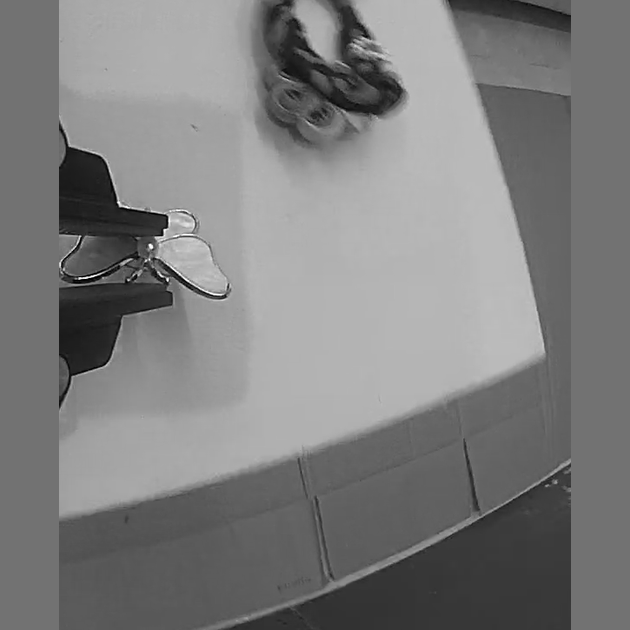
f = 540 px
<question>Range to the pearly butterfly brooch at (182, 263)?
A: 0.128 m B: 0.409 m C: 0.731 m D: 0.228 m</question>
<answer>A</answer>
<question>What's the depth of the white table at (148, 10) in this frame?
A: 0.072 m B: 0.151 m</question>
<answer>B</answer>
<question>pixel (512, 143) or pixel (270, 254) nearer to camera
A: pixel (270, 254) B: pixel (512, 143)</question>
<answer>A</answer>
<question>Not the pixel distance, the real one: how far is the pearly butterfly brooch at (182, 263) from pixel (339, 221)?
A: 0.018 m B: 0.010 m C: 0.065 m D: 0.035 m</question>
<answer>C</answer>
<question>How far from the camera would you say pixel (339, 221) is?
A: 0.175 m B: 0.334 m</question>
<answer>A</answer>
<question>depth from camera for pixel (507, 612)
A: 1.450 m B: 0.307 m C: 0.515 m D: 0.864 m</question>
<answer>C</answer>
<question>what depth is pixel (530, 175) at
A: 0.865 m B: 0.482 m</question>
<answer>A</answer>
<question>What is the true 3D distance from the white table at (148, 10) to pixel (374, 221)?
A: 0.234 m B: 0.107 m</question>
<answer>B</answer>
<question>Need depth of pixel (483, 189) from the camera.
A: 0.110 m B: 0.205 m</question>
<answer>B</answer>
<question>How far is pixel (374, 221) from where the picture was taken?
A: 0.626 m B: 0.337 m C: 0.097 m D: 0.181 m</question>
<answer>D</answer>
